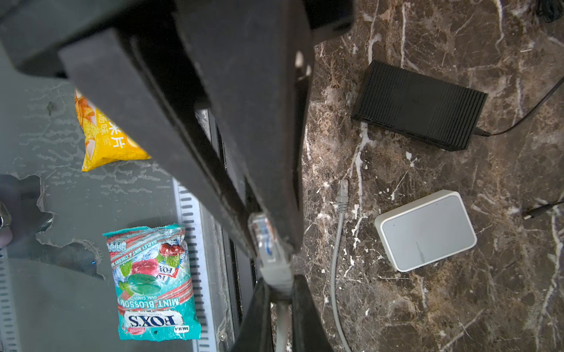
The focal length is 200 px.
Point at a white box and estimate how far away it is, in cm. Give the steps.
Position in the image: (427, 234)
Edges: (383, 248), (467, 214)
Size in pixels = √((467 − 383)² + (248 − 214)²) = 91 px
Real size ≈ 10.9 cm
Depth = focal length × real size / size in pixels = 200 × 10.9 / 91 = 24.0 cm
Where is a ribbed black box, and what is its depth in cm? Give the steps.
Position in the image: (421, 106)
Edges: (361, 86), (475, 124)
Size in pixels = √((475 − 361)² + (124 − 86)²) = 120 px
Real size ≈ 14.1 cm
Depth = focal length × real size / size in pixels = 200 × 14.1 / 120 = 23.5 cm
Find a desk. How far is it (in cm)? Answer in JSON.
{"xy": [397, 304], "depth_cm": 28.1}
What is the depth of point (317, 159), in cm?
28.4
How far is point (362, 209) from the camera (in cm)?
28.0
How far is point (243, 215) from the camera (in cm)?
7.4
